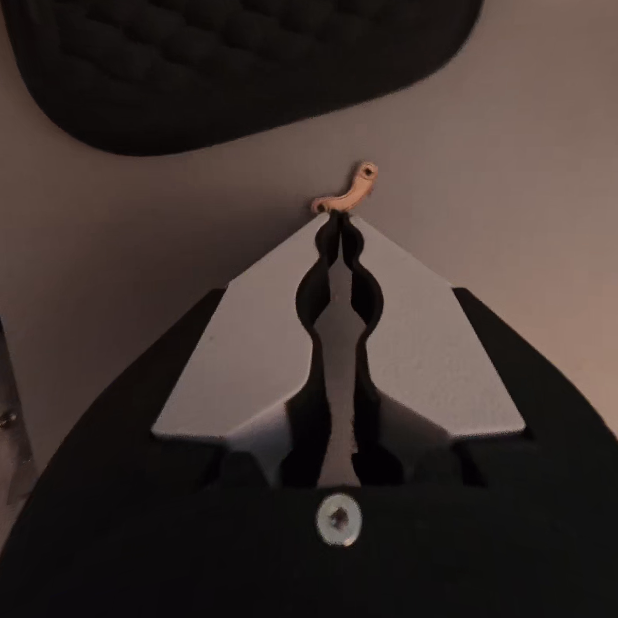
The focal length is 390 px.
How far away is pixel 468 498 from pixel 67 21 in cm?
18.7

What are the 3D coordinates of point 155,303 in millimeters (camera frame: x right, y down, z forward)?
(-59, -4, 161)

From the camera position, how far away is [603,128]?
14.0cm

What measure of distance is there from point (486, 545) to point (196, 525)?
0.04 metres

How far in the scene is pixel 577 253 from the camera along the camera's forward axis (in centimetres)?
14.6

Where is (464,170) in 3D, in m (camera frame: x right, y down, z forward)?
(0.064, -0.057, 0.147)

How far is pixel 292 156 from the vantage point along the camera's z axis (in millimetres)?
152

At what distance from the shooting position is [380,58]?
0.13 m

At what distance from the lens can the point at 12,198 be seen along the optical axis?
0.16 m

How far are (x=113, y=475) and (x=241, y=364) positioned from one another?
0.083ft

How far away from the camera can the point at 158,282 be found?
0.16m

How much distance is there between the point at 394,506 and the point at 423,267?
0.06m

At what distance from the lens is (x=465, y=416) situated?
6.8 centimetres

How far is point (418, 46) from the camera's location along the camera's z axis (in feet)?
0.43

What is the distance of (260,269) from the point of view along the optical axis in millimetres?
104

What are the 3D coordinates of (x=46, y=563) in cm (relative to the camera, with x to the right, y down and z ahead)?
(-3.2, 3.1, 5.9)

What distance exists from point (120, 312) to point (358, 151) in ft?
0.37
